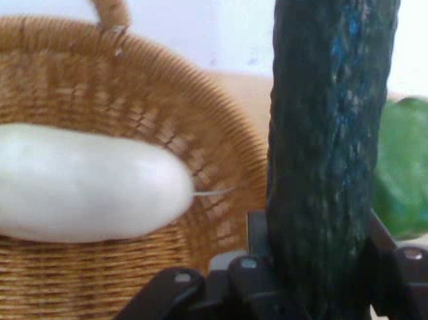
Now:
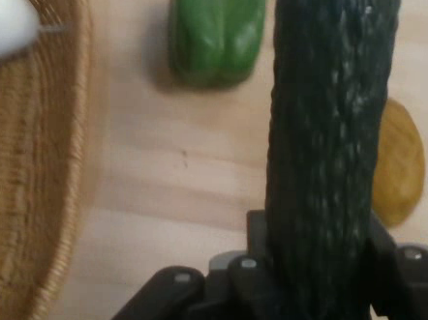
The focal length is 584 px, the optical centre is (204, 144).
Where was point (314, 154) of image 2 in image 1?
moved
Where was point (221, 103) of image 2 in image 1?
hidden
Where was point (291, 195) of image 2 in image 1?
moved
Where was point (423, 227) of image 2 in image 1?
out of view
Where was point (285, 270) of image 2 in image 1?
moved
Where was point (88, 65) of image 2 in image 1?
hidden
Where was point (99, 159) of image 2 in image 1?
out of view
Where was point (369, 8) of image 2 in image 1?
moved
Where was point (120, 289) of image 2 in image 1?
out of view
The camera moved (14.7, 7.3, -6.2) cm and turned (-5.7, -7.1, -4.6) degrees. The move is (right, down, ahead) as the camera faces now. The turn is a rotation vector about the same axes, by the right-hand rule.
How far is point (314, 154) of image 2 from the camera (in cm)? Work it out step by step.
Same point in image 1: it moved, so can't triangulate
Depth ≈ 13.9 cm
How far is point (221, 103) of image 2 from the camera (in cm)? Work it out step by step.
Same point in image 1: hidden, so can't triangulate
Depth ≈ 42.0 cm
